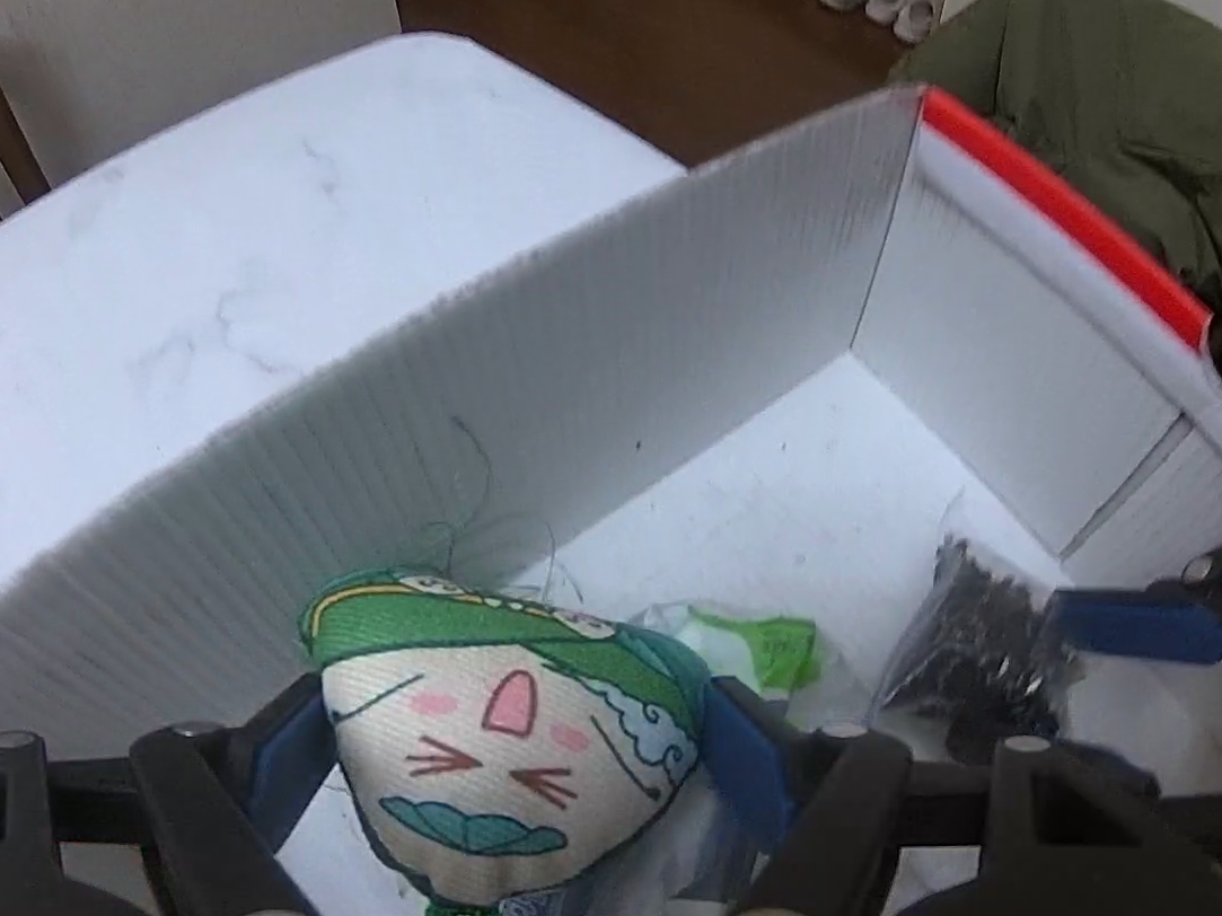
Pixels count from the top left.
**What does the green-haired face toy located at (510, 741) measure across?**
60 millimeters

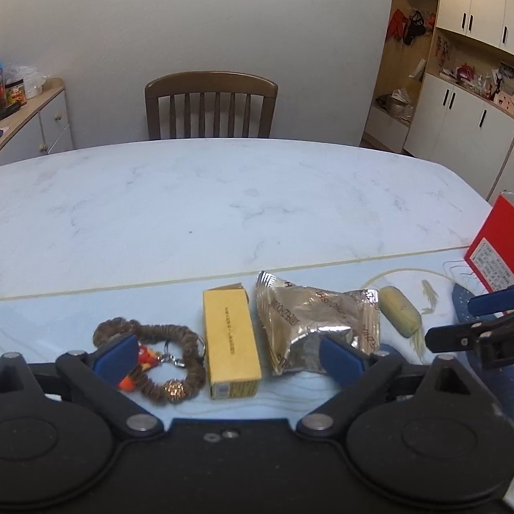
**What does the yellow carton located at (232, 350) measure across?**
30 millimeters

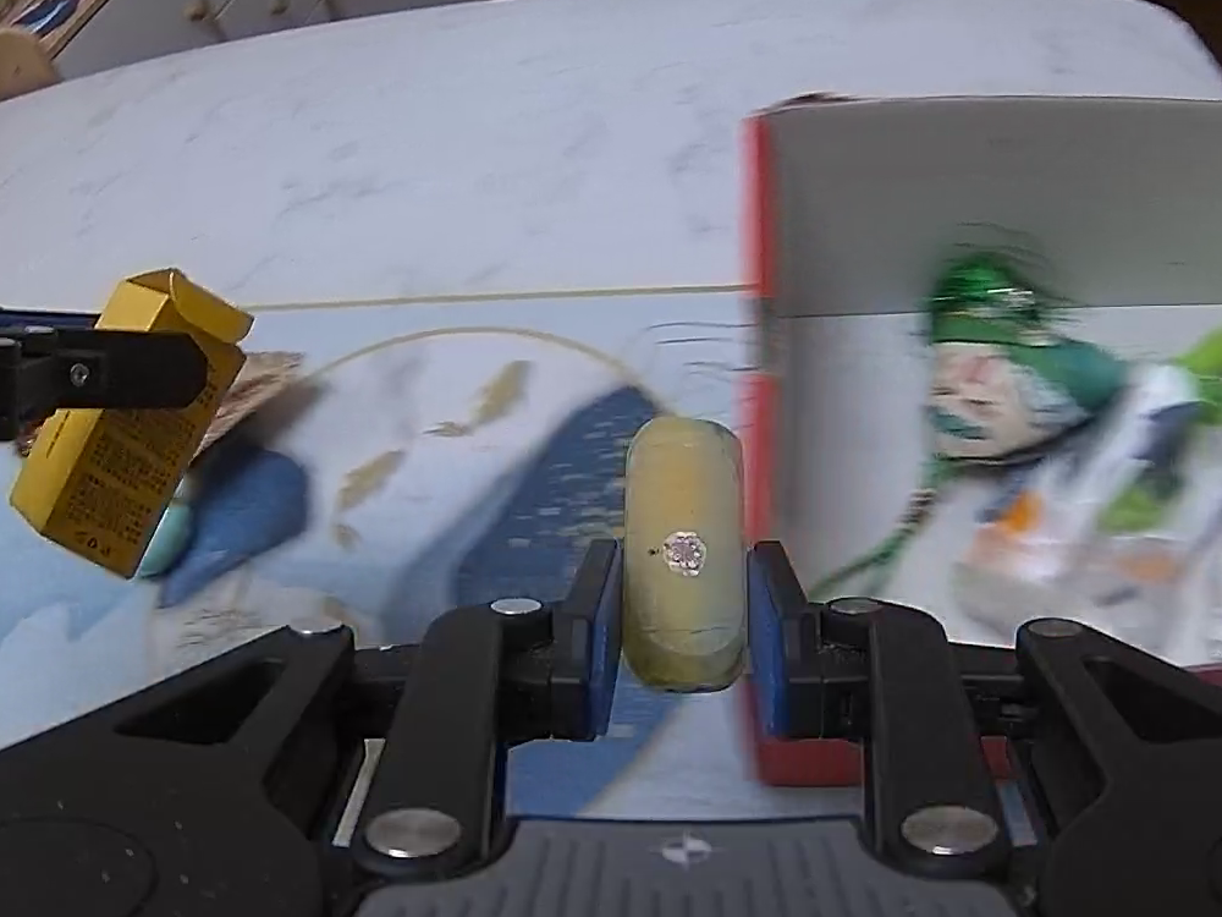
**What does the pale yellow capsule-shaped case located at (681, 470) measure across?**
18 millimeters

